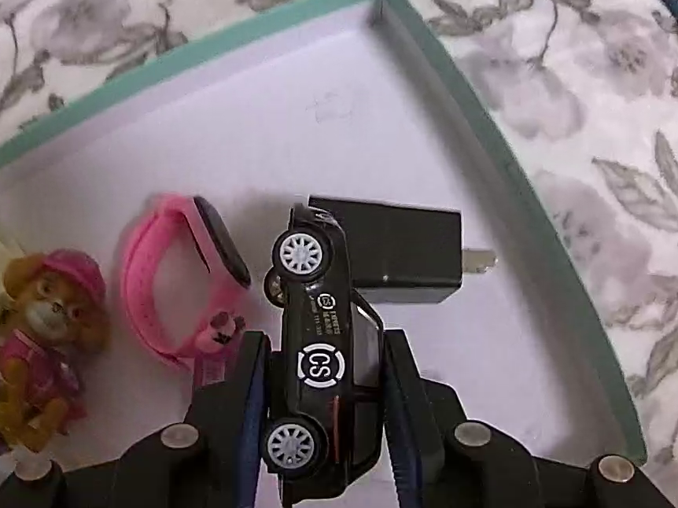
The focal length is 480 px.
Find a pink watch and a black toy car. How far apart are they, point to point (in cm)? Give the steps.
Pink watch: at (208, 349), depth ≈ 16.3 cm
Black toy car: at (322, 435), depth ≈ 9.5 cm
Offset in the image plane ≈ 3.9 cm
Depth offset = 16.3 − 9.5 = 6.8 cm
Distance = √(offset in the image plane² + depth offset²) = √(3.9² + 6.8²) = 7.8 cm
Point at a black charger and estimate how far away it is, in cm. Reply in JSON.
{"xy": [405, 253], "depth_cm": 14.8}
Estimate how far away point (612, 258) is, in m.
0.180
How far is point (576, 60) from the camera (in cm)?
21.2
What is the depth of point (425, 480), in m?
0.069
